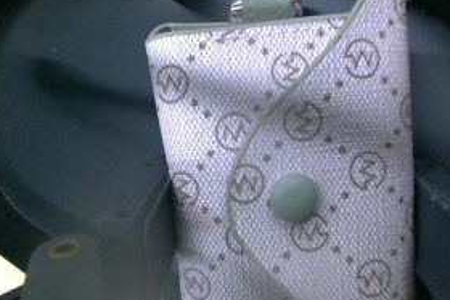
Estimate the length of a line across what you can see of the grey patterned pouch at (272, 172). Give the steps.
Actual span ≈ 5.5 cm
Edges: (173, 178), (412, 164)
Span in the image = √((412 − 173)² + (178 − 164)²) = 239 px
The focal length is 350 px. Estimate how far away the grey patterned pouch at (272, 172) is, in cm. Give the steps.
Distance = focal length × actual span ÷ span in the image = 350 × 5.5 ÷ 239 = 8.1 cm
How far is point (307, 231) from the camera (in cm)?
7.9
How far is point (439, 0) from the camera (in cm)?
9.5
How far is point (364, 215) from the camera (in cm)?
7.8
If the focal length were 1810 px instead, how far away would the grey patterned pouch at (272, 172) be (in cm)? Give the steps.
Distance = focal length × actual span ÷ span in the image = 1810 × 5.5 ÷ 239 = 41.7 cm
